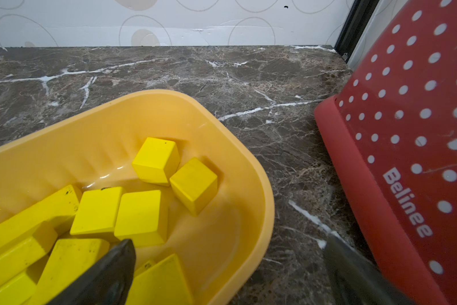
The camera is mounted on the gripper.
how far is the orange-yellow bowl at x=98, y=146 off the gripper centerline, left or right? Answer in a sentence.
=> The sideways correction needed to align the end effector with the orange-yellow bowl at x=98, y=146 is 0.12 meters to the left.
how far is the basket at x=401, y=146 off the gripper centerline, left or right? Answer in a sentence.
=> The sideways correction needed to align the end effector with the basket at x=401, y=146 is 0.12 meters to the right.
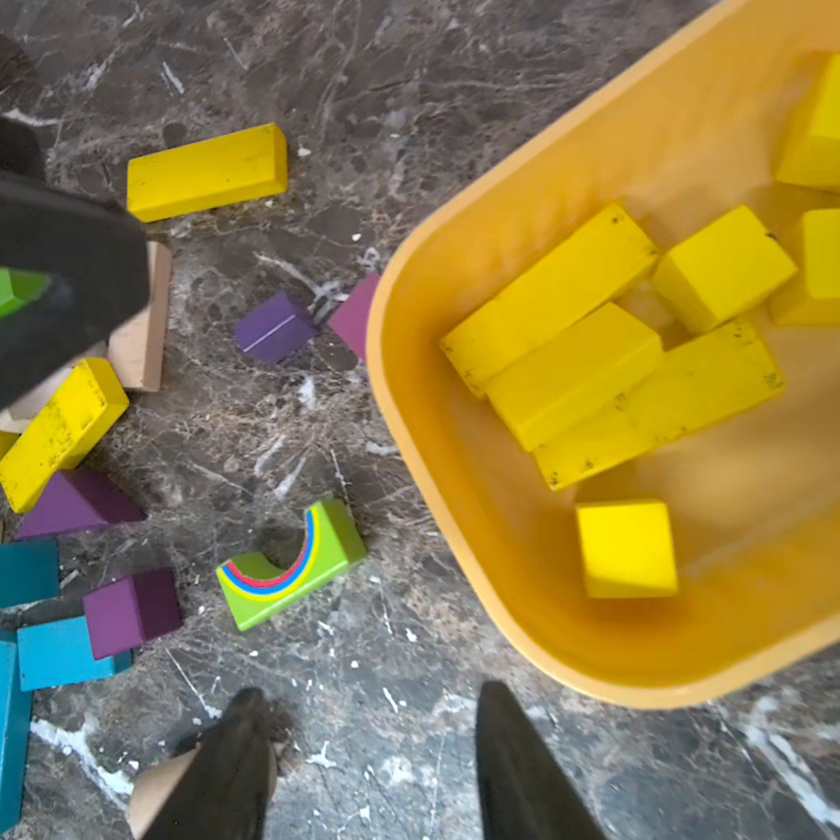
how far is the orange-yellow bowl at x=644, y=691 off the gripper centerline, left or right? Answer in a sentence.
=> The sideways correction needed to align the end effector with the orange-yellow bowl at x=644, y=691 is 0.08 meters to the right.
how far is the tilted yellow bar at x=62, y=432 off the gripper centerline, left or right? Answer in a sentence.
=> The sideways correction needed to align the end effector with the tilted yellow bar at x=62, y=432 is 0.16 meters to the left.
